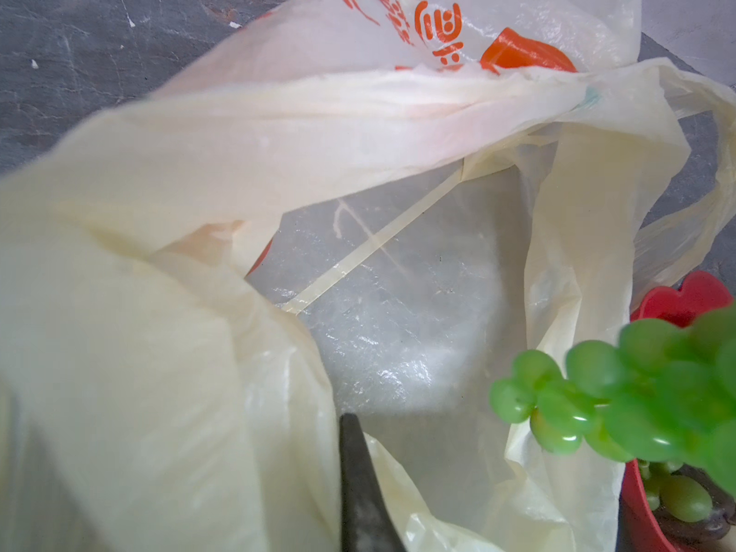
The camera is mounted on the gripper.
- camera range to the spot at (365, 229): 20.3cm
- estimated depth of the spot at (144, 90): 15.9cm
- depth reading for the spot at (355, 403): 17.7cm
- point-to-point distance the spot at (144, 90)–the spot at (352, 361): 18.5cm
- Euclidean the spot at (365, 229)–the spot at (70, 50): 18.5cm
- range to the spot at (70, 50): 14.6cm
